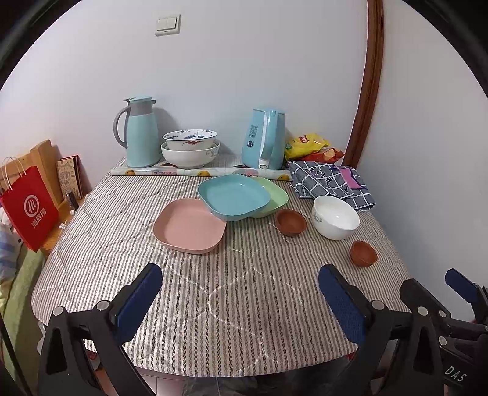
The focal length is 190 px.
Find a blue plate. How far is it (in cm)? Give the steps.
Position in the image: (232, 197)
Edge pixels: (206, 205), (262, 186)
Apparent span = √((262 − 206)² + (205 − 186)²) = 59 px
Real span ≈ 13.4 cm
Distance = focal length × real span ÷ apparent span = 190 × 13.4 ÷ 59 = 43.2 cm
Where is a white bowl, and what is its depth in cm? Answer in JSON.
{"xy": [334, 217], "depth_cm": 43.1}
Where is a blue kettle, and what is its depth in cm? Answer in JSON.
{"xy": [141, 142], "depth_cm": 51.5}
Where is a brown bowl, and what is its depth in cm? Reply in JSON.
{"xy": [363, 253], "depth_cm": 35.5}
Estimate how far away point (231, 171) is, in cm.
55.1
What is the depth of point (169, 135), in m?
0.571
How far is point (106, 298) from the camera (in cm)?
23.1
